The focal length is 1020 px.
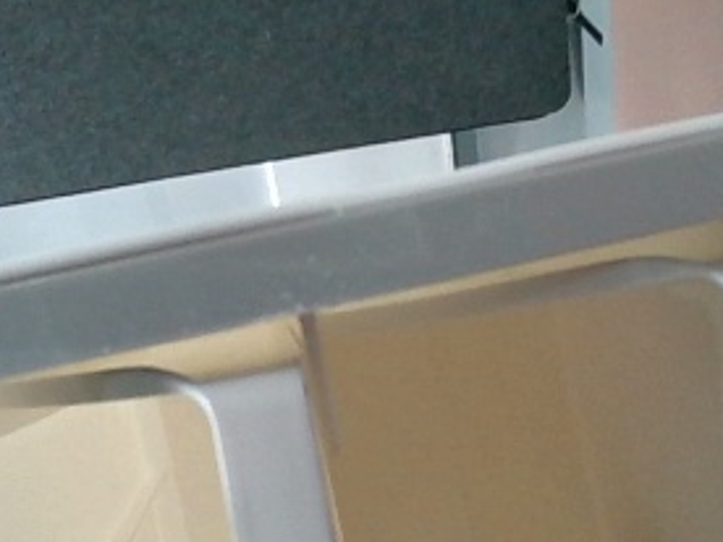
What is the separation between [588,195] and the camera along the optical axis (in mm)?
121

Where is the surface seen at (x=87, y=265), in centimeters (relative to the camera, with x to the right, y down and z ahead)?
(-3.1, -0.1, 11.6)

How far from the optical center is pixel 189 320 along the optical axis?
118mm

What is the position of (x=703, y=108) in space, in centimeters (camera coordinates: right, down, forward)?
(16.7, -7.9, 49.0)

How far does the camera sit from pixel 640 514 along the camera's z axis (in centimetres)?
21.0

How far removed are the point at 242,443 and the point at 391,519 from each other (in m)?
0.137

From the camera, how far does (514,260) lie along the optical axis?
0.396ft

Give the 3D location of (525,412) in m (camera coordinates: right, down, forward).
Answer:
(0.040, 0.035, 0.247)

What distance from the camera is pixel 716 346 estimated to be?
0.139 meters

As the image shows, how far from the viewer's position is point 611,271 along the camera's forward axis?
0.136 m

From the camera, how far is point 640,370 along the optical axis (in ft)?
0.599

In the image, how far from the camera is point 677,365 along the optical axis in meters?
0.160

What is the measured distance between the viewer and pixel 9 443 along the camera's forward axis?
0.228m
